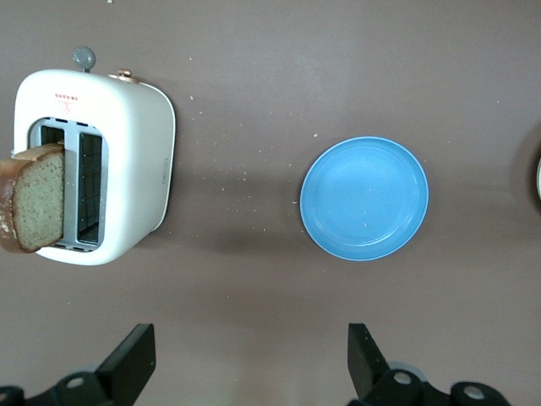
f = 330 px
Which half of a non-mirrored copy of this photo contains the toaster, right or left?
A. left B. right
A. left
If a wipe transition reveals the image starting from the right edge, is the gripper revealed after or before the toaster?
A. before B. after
A. before
